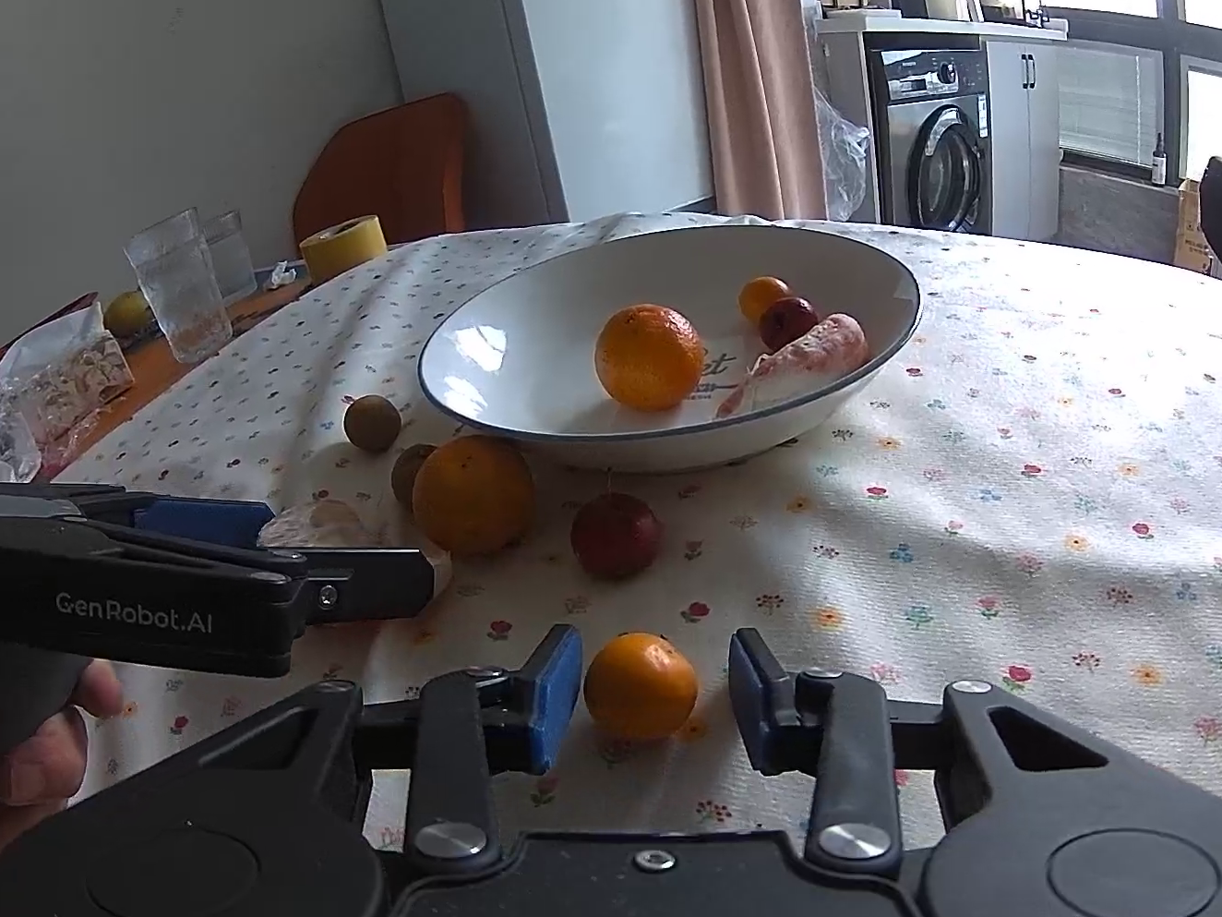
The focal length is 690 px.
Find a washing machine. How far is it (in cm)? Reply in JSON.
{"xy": [928, 94], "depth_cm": 146.4}
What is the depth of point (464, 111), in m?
1.072
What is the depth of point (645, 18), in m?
0.973
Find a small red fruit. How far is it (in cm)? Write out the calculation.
Location: (615, 531)
Edge pixels: (579, 560), (652, 511)
Apparent size = sqrt((652 - 579)^2 + (560 - 511)^2) = 88 px
Physical size: about 2.6 cm
Depth = focal length * physical size / apparent size = 690 * 2.6 / 88 = 20.4 cm
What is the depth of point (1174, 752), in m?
0.117
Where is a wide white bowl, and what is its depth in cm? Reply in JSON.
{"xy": [507, 365], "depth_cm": 30.0}
